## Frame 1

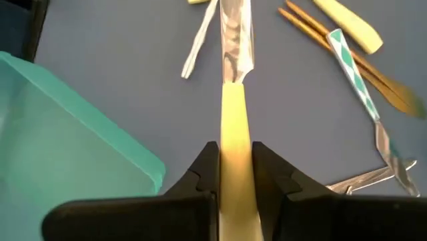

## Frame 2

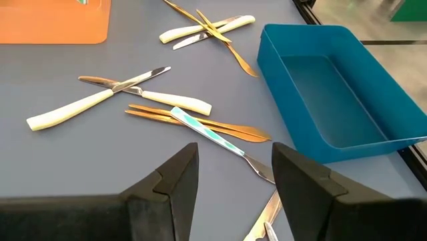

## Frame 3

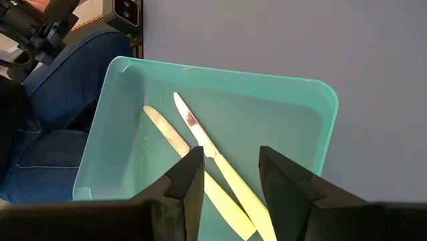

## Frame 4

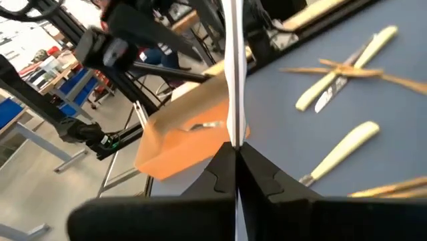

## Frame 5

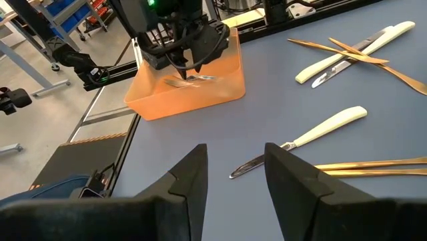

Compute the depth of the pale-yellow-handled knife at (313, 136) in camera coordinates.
Around 30.8 centimeters
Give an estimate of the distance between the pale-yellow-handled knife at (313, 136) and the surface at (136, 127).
Around 36.8 centimeters
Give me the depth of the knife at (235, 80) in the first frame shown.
Around 11.3 centimeters
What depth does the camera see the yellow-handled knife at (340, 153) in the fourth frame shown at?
Around 28.6 centimeters
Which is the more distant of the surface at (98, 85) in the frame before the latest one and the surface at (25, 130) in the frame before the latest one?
The surface at (98, 85) in the frame before the latest one
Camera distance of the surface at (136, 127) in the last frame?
Around 49.2 centimeters
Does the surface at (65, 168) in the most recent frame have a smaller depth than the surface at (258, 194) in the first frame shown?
No
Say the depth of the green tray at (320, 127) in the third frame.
Around 20.6 centimeters
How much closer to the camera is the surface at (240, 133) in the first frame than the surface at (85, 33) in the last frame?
415.7 centimeters
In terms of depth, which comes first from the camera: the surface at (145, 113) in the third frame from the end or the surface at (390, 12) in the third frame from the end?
The surface at (390, 12) in the third frame from the end
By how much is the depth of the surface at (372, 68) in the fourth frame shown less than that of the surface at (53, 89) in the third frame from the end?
19.9 centimeters
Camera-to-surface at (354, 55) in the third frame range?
Around 19.9 centimeters
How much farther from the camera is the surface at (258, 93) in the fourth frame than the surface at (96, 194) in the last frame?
14.9 centimeters
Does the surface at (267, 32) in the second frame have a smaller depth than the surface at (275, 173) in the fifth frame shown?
No
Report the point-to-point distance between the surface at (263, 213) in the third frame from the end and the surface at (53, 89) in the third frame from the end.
Around 61.0 centimeters
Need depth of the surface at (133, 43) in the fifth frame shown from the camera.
Around 59.2 centimeters
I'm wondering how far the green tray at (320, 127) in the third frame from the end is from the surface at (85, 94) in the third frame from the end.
Around 56.6 centimeters
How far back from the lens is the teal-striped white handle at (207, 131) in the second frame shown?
Around 30.7 centimeters
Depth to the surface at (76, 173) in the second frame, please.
Around 25.8 centimeters
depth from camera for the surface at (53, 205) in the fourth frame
Around 231.9 centimeters
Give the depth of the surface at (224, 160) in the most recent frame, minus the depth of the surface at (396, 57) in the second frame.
-166.6 centimeters
